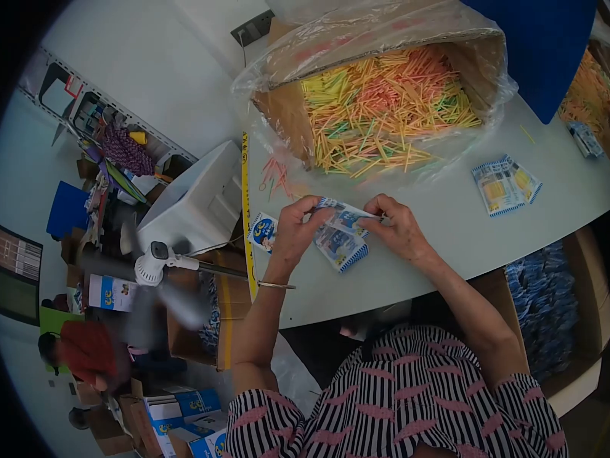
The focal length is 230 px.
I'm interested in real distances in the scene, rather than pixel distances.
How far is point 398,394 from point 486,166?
419 mm

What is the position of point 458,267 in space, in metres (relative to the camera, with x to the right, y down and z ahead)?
(0.286, 0.071, 0.368)

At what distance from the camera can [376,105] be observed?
0.444 meters

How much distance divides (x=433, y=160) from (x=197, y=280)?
124.9cm

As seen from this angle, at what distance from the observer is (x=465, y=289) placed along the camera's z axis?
0.265 m

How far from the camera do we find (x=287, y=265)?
33.1 cm

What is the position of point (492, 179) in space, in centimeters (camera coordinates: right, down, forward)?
(34.1, -9.9, 32.3)

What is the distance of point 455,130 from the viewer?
0.375m

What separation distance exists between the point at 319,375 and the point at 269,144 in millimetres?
567

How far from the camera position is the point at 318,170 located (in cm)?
49.7

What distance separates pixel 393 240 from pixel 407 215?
1.58 inches

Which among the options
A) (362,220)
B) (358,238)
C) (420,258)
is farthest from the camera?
(358,238)

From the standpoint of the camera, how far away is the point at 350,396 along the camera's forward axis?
24.6 centimetres

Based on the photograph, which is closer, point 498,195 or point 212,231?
point 498,195

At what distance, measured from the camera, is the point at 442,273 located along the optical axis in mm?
278

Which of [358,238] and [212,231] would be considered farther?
[212,231]

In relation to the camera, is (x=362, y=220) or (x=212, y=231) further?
(x=212, y=231)

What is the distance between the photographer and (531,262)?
40.3cm

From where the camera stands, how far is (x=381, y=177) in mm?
430

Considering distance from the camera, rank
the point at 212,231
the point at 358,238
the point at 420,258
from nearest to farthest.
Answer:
the point at 420,258
the point at 358,238
the point at 212,231

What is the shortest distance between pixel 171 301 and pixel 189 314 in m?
0.066

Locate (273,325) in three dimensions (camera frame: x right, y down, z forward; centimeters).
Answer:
(-5.5, 15.4, 35.5)

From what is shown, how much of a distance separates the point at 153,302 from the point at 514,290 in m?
1.009
